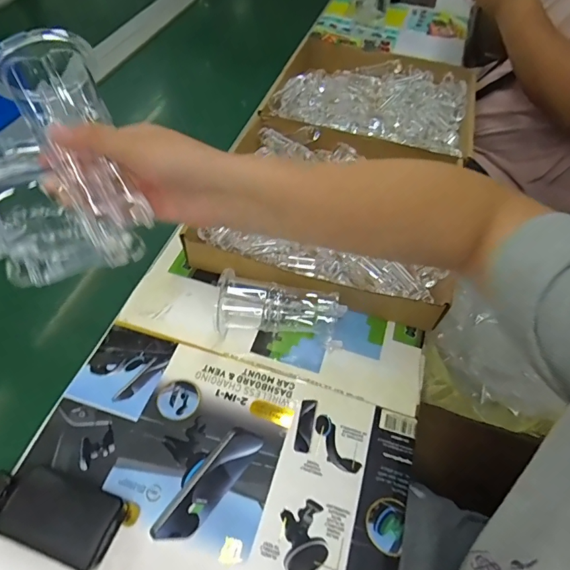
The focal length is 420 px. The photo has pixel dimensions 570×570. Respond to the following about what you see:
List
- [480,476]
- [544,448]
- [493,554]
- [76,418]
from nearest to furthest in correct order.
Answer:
[544,448] < [493,554] < [76,418] < [480,476]

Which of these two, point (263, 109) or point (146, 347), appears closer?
point (146, 347)

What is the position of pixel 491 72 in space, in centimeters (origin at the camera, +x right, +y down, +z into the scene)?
(47.2, -48.6, 96.8)

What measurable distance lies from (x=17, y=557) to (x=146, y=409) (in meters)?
0.142

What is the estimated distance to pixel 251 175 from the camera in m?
0.306

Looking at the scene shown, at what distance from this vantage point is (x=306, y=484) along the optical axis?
0.379 m

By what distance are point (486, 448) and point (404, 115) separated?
508 millimetres

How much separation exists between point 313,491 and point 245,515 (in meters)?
0.062

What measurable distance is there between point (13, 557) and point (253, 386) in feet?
0.758

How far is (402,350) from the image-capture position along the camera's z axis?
46.7 centimetres

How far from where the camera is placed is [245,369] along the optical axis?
0.444m

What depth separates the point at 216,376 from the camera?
43.8 centimetres

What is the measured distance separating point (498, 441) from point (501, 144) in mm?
569

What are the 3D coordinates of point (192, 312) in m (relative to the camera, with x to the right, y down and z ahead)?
(-0.105, 0.031, 0.483)

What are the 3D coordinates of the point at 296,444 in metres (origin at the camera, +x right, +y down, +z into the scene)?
(0.010, 0.150, 0.399)

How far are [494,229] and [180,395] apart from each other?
12.72 inches

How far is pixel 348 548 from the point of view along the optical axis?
35.1 cm

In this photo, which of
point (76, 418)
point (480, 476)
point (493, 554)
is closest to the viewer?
point (493, 554)

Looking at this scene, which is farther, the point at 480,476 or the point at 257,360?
the point at 480,476

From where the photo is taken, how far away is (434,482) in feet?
1.826

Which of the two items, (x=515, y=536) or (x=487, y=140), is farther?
(x=487, y=140)

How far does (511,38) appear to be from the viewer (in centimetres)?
70.9

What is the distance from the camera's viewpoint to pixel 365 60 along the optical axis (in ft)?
2.583
